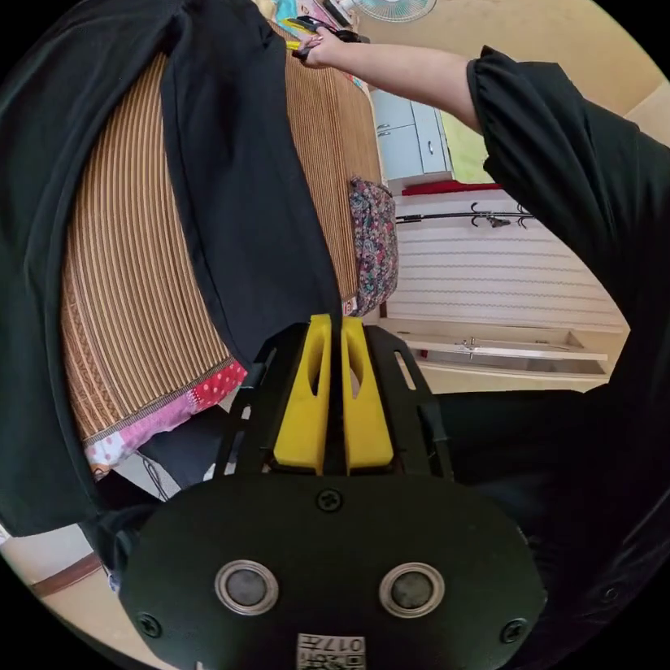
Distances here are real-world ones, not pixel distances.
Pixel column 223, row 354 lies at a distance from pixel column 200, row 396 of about four inches.
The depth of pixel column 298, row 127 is twenty-one inches.
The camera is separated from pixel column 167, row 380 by fourteen inches.
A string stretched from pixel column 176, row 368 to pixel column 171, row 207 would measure eleven inches.
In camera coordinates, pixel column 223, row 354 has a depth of eighteen inches.
